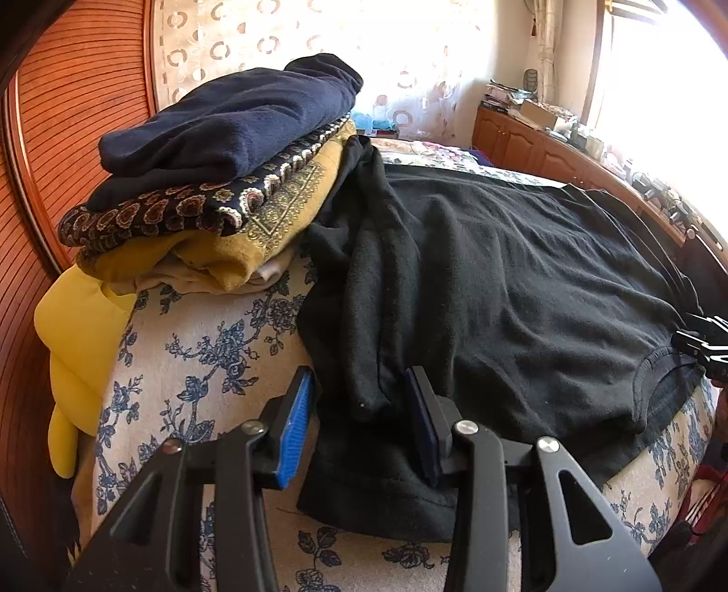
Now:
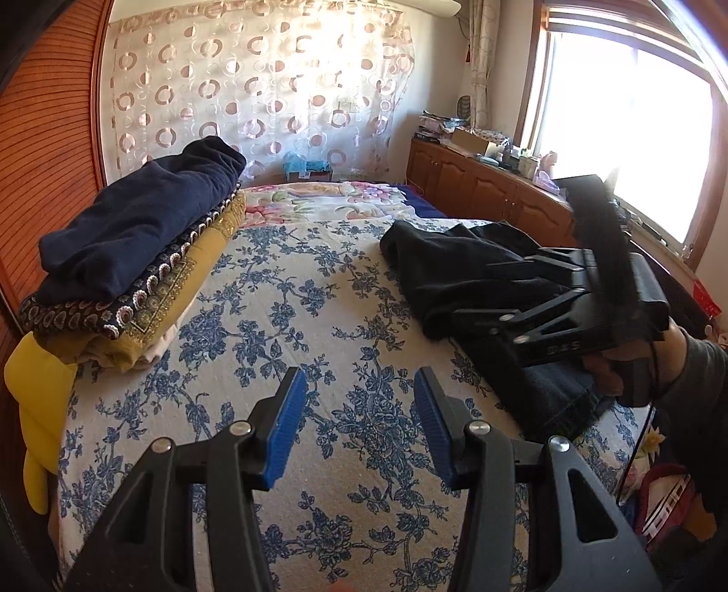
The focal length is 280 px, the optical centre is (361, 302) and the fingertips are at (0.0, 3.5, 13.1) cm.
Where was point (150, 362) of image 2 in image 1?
[264, 282]
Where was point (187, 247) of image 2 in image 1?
[318, 148]
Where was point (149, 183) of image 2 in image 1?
[264, 77]
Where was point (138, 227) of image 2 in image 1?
[267, 107]
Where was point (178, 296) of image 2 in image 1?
[309, 201]
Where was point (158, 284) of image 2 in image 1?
[289, 178]
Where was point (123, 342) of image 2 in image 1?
[238, 243]
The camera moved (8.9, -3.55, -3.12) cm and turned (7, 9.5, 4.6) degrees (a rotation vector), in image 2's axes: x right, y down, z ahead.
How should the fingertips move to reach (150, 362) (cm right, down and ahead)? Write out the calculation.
Match in image 1: (264, 282)
Lens distortion: too large to triangulate
Estimated depth: about 17.1 cm
Right of the camera: about -16.7 cm
Down from the camera: about 4.7 cm
Offset = (right, down, depth) - fingertips = (-16.7, 4.7, 17.1) - (0.0, 3.5, 13.1) = (-16.7, 1.2, 4.0) cm
Between the fingers? no
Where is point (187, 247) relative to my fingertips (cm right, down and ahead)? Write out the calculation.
Match in image 1: (318, 148)
Lens distortion: too large to triangulate
Estimated depth: about 21.8 cm
Right of the camera: about -16.0 cm
Down from the camera: about -5.1 cm
Offset = (right, down, depth) - fingertips = (-16.0, -5.1, 21.8) - (0.0, 3.5, 13.1) = (-16.0, -8.6, 8.7) cm
Between the fingers? no
